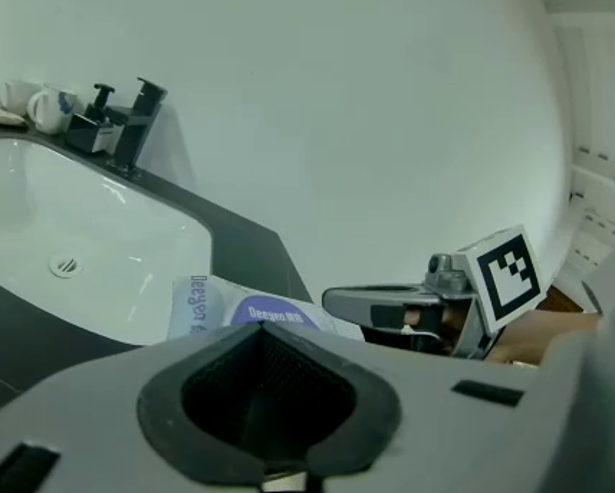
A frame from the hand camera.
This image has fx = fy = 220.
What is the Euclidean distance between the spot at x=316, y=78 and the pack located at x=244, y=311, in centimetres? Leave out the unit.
50.0
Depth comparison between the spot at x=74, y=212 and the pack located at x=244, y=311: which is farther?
spot at x=74, y=212
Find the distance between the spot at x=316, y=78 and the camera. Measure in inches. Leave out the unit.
16.3
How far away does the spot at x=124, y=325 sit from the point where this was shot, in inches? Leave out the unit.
9.9
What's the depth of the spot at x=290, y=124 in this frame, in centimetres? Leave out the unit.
45.0
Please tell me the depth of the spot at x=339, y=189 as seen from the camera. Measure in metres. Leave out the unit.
0.595
